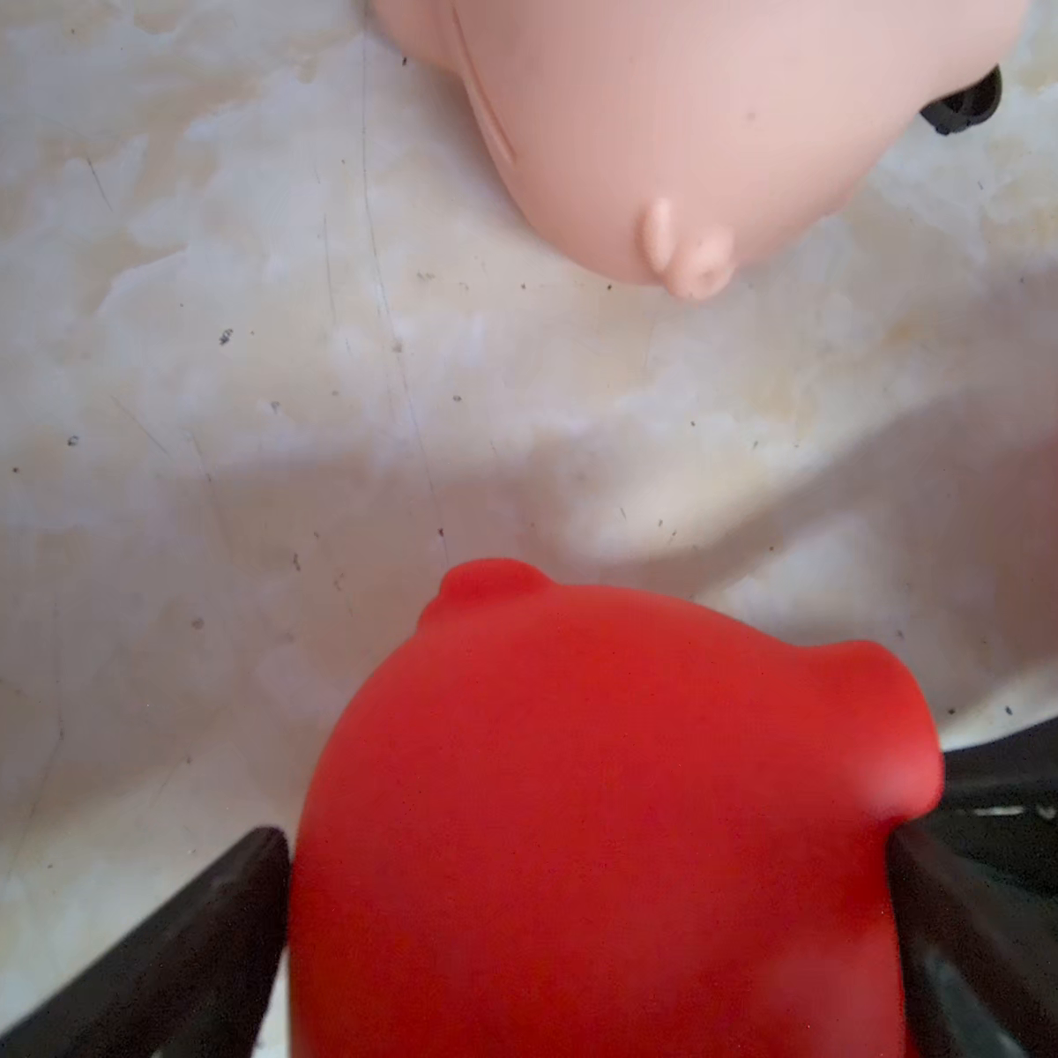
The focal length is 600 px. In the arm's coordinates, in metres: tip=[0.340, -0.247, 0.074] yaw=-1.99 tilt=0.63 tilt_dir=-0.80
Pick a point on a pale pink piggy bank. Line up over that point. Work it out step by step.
Pale pink piggy bank: pixel (686, 126)
Going straight down, the gripper lands at: (579, 860)
Error right in the image: about 0.017 m
Error up in the image: about 0.115 m
Image right, in the arm's axes = (cos(yaw), sin(yaw)) = (cos(-1.99), sin(-1.99)) = (-0.407, -0.913)
Image up, in the arm's axes = (-sin(yaw), cos(yaw)) = (0.913, -0.407)
Move = error right * image right + error up * image up = 0.017 * (-0.407, -0.913) + 0.115 * (0.913, -0.407) = (0.098, -0.062) m
New position = tip + move = (0.340, -0.247) + (0.098, -0.062) = (0.438, -0.309) m
Length of the move = sqrt(0.098^2 + (-0.062)^2) = 0.116 m
Lined up to begin with (within 0.02 m)? 0.116 >= 0.02, so no
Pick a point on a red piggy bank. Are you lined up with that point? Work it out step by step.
Red piggy bank: pixel (614, 787)
Going straight down, the gripper lands at: (579, 860)
Error right in the image: about -0.002 m
Error up in the image: about 0.017 m
Image right, in the arm's axes = (cos(yaw), sin(yaw)) = (cos(-1.99), sin(-1.99)) = (-0.407, -0.913)
Image up, in the arm's axes = (-sin(yaw), cos(yaw)) = (0.913, -0.407)
Move = error right * image right + error up * image up = -0.002 * (-0.407, -0.913) + 0.017 * (0.913, -0.407) = (0.016, -0.005) m
New position = tip + move = (0.340, -0.247) + (0.016, -0.005) = (0.356, -0.252) m
Length of the move = sqrt(0.016^2 + (-0.005)^2) = 0.017 m
Lined up (within 0.02 m)? 0.017 < 0.02, so yes
